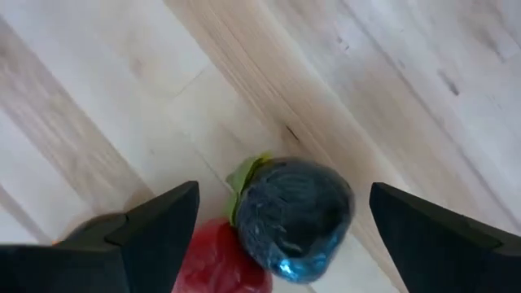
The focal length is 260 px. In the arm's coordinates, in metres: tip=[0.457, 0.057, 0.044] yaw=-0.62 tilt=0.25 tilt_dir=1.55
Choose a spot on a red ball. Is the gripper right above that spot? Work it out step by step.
Red ball: pixel (220, 269)
Spot straight below the gripper: (287, 187)
Error right in the picture ≈ -0.032 m
Error up in the picture ≈ -0.043 m
Picture right, in the arm's axes = (cos(yaw), sin(yaw)) = (cos(-0.62), sin(-0.62)) = (0.814, -0.581)
Picture up, in the arm's axes = (-sin(yaw), cos(yaw)) = (0.581, 0.814)
Move = error right · picture right + error up · picture up = -0.032 · (0.814, -0.581) + (-0.043) · (0.581, 0.814) = (-0.051, -0.016) m
Goal = tip + move = (0.457, 0.057) + (-0.051, -0.016) = (0.406, 0.041) m
Distance to move = √((-0.051)² + (-0.016)²) = 0.053 m
Lined up (within 0.02 m)? 0.053 ≥ 0.02, so no
